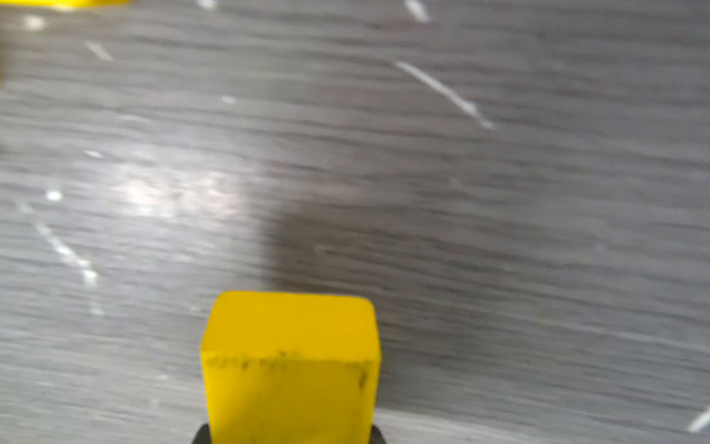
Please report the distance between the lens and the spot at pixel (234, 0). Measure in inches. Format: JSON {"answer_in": 2.6}
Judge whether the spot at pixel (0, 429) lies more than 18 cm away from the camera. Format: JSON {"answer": false}
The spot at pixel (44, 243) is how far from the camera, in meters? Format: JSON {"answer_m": 0.087}
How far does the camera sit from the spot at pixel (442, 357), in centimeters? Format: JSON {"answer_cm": 9.8}
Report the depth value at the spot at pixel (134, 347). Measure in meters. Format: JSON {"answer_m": 0.100}
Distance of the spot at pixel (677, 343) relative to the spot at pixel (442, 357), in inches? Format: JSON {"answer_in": 1.9}
